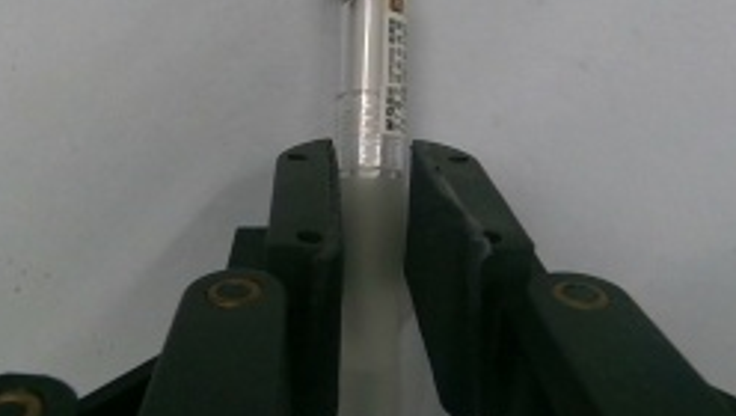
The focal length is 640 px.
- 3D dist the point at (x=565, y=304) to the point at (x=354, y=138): 4 cm.
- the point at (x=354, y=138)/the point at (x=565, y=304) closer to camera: The point at (x=565, y=304).
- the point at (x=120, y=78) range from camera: 12 cm.
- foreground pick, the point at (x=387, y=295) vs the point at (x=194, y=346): The point at (x=194, y=346).
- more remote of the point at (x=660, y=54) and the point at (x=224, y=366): The point at (x=660, y=54).
